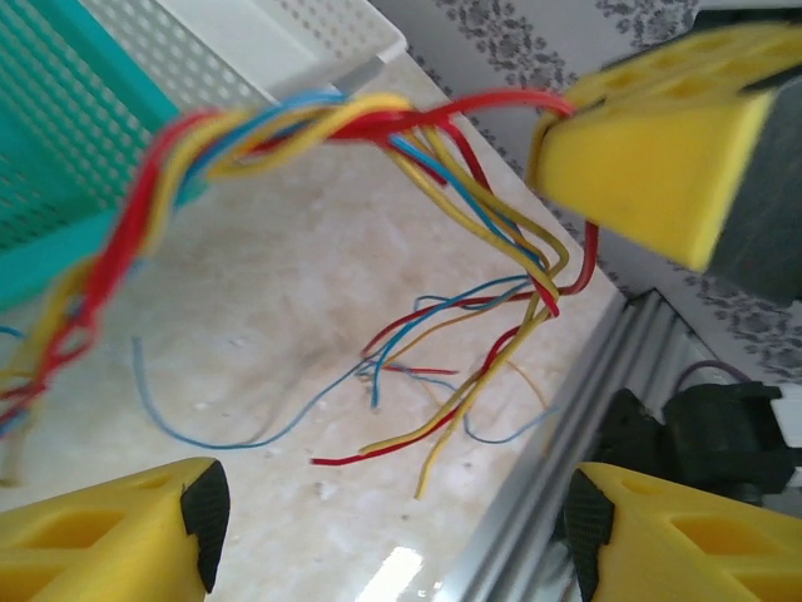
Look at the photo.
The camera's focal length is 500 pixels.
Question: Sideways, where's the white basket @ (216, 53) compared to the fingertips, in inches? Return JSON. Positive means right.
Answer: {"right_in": -5.0}

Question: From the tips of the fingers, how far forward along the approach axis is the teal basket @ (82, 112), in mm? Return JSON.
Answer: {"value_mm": 239}

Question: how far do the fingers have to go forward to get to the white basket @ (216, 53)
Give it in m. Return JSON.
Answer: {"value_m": 0.313}

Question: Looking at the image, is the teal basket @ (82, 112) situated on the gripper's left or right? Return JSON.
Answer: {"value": "left"}

